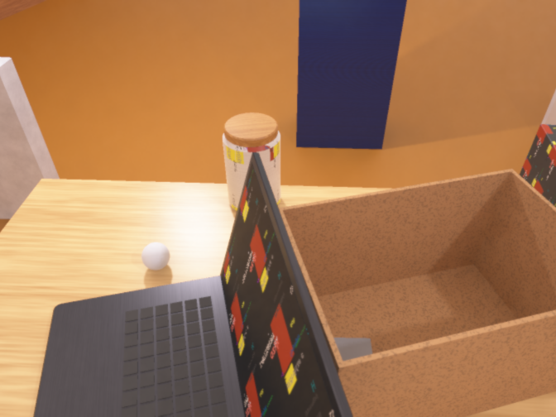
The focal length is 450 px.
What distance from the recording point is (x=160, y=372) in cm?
51.7

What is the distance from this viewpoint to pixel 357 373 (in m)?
0.36

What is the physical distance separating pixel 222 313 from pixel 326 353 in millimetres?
287

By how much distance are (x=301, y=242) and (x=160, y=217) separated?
307 millimetres

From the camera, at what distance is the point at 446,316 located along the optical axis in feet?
1.92

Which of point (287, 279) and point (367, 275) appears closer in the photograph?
point (287, 279)

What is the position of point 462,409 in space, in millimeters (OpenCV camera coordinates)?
(195, 214, 473)

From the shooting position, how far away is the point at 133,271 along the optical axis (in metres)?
0.65

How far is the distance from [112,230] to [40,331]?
0.634 ft

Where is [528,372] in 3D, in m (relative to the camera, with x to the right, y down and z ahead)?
(0.255, 0.167, 0.453)

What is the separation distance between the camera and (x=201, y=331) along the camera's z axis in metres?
0.56

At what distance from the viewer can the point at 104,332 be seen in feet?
1.84

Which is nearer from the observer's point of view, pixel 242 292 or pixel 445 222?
pixel 242 292

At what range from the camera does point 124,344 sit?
0.55 metres

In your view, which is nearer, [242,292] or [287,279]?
[287,279]

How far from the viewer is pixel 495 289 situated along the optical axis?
61.6 cm

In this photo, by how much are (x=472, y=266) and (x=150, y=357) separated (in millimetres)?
461
